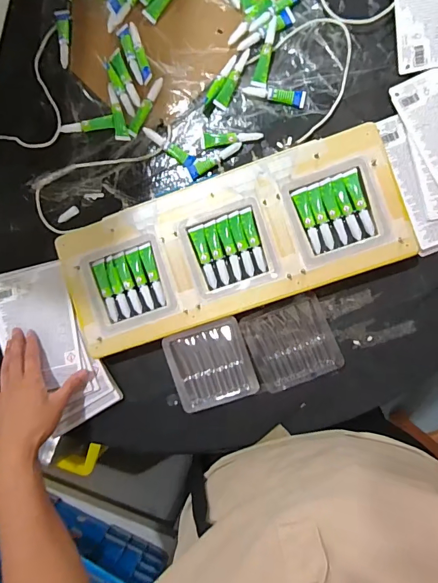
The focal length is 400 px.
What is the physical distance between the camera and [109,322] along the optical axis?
0.519 meters

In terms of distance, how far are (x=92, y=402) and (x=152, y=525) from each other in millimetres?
392

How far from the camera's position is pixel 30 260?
56.6 centimetres

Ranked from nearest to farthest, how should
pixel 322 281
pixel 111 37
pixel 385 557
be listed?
pixel 385 557
pixel 322 281
pixel 111 37

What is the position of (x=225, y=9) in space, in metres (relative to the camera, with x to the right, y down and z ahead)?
(0.009, -0.374, 0.528)

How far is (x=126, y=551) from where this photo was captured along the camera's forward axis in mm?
697

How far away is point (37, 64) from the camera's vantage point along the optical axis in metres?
0.561

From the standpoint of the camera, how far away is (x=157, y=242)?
0.506 m

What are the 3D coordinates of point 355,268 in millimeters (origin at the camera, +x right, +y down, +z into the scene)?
(164, -28, 481)

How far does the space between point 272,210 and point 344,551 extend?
35.4 cm

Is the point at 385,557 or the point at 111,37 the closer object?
the point at 385,557

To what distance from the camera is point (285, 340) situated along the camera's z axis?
51.5 cm

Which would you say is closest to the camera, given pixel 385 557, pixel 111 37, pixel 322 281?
pixel 385 557

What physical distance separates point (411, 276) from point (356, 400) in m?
0.173

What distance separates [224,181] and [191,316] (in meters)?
0.173

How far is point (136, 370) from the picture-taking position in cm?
53.8

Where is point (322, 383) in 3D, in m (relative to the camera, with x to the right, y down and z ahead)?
(0.134, 0.119, 0.516)

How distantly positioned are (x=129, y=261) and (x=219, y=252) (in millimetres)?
117

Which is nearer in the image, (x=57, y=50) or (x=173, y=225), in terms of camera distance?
(x=173, y=225)

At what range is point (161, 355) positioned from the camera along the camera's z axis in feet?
1.737

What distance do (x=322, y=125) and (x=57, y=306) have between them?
42.8 centimetres

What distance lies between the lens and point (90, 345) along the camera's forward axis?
51.8 cm
